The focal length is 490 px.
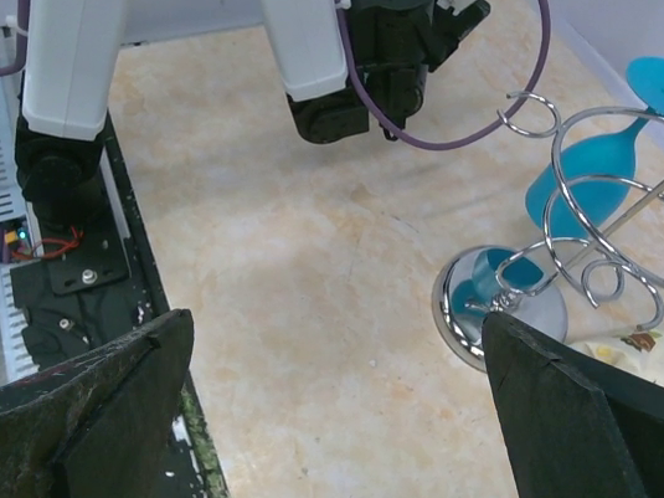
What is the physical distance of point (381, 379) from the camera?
0.47m

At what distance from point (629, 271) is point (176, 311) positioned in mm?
266

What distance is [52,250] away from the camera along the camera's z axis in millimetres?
490

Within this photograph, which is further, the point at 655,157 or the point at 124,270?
the point at 655,157

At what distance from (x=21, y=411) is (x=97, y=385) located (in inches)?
0.75

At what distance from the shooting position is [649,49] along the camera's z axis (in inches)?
27.06

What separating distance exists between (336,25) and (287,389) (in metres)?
0.32

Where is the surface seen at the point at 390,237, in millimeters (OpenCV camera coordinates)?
(67, -13, 553)

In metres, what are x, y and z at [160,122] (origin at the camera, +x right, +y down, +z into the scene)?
(-0.208, -0.154, 0.598)

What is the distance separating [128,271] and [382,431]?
0.965 ft

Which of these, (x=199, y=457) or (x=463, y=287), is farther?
(x=463, y=287)

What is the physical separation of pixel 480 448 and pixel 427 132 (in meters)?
0.39

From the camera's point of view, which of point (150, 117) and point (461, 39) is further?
point (150, 117)

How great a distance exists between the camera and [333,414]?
45.0 cm

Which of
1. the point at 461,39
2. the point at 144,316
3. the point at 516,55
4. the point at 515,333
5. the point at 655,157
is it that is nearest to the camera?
the point at 515,333

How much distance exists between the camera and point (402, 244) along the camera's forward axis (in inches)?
21.66

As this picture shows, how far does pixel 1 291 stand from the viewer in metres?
0.47

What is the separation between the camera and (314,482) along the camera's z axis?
42.0 centimetres

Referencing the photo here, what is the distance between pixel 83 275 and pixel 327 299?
0.785 ft

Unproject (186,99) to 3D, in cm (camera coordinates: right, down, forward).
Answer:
(-18.3, -18.8, 61.9)

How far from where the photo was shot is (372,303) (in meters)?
0.51

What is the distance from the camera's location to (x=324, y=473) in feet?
1.39

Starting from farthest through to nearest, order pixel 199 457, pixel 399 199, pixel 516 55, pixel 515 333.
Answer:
pixel 516 55
pixel 399 199
pixel 199 457
pixel 515 333
